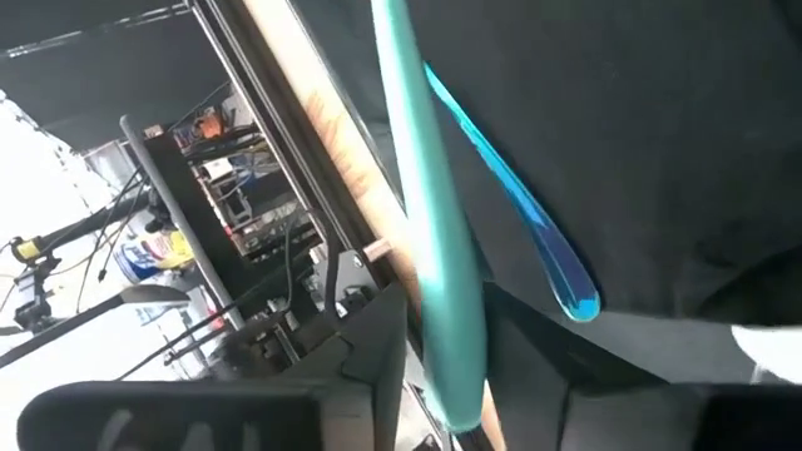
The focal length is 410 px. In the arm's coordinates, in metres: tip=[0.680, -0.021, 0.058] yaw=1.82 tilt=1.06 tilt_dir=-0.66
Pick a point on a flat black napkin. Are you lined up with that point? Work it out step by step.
Flat black napkin: pixel (652, 139)
Where the gripper would land if lowered straight down: (565, 216)
Offset right in the image ≈ 0.010 m
Offset up in the image ≈ 0.038 m
Image right, in the arm's axes = (cos(yaw), sin(yaw)) = (cos(1.82), sin(1.82)) = (-0.247, 0.969)
Image up, in the arm's axes = (-sin(yaw), cos(yaw)) = (-0.969, -0.247)
Move = offset right * image right + offset up * image up = 0.010 * (-0.247, 0.969) + 0.038 * (-0.969, -0.247) = (-0.039, 0.000) m
Goal = tip + move = (0.680, -0.021) + (-0.039, 0.000) = (0.641, -0.021) m
Distance to move = sqrt((-0.039)^2 + 0.000^2) = 0.039 m
Lined up (within 0.02 m)? 0.039 >= 0.02, so no
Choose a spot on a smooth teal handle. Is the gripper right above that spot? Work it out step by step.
Smooth teal handle: pixel (435, 268)
Where the gripper would land if lowered straight down: (565, 216)
Offset right in the image ≈ 0.001 m
Offset up in the image ≈ 0.019 m (as if seen from straight overhead; perspective puts the point's pixel below the landing spot)
Image right, in the arm's axes = (cos(yaw), sin(yaw)) = (cos(1.82), sin(1.82)) = (-0.247, 0.969)
Image up, in the arm's axes = (-sin(yaw), cos(yaw)) = (-0.969, -0.247)
Move = offset right * image right + offset up * image up = 0.001 * (-0.247, 0.969) + 0.019 * (-0.969, -0.247) = (-0.019, -0.004) m
Goal = tip + move = (0.680, -0.021) + (-0.019, -0.004) = (0.661, -0.025) m
Distance to move = sqrt((-0.019)^2 + (-0.004)^2) = 0.019 m
Lined up (within 0.02 m)? 0.019 < 0.02, so yes
